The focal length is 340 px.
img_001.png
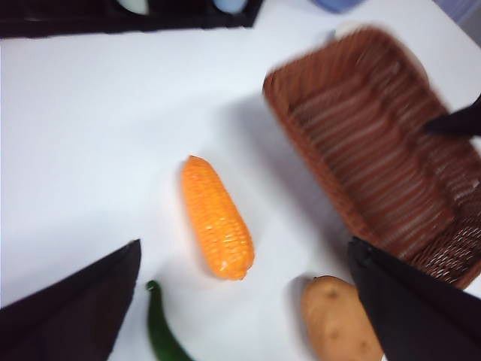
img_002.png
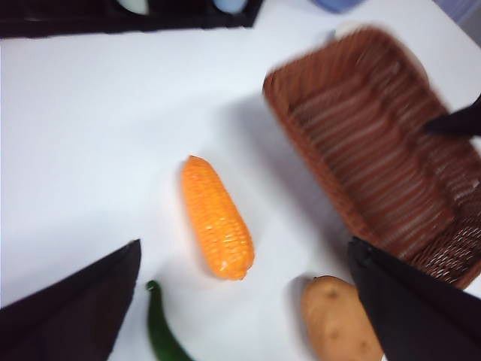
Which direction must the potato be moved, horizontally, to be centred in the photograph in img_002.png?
left
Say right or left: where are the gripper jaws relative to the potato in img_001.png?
left
